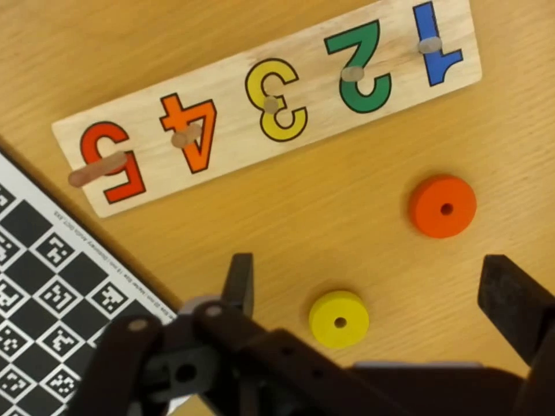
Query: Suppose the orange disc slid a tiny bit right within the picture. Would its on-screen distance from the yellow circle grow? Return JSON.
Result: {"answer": "yes"}
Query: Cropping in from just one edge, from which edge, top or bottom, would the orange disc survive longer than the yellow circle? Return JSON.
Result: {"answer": "bottom"}
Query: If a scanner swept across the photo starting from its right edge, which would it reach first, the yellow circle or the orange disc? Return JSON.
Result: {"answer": "the orange disc"}
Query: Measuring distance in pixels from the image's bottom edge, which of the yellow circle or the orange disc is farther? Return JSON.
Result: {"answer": "the orange disc"}
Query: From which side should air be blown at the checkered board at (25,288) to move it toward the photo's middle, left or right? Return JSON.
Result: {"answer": "left"}
